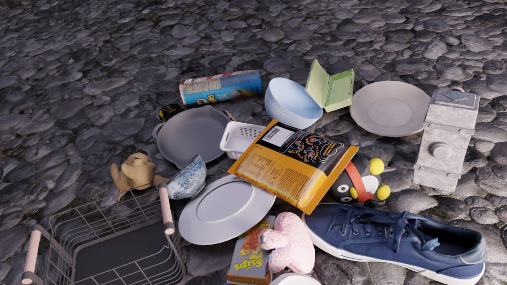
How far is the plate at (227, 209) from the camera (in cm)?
71.5
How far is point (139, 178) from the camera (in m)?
0.761
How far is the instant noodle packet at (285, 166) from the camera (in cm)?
71.2
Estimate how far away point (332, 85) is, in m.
0.910
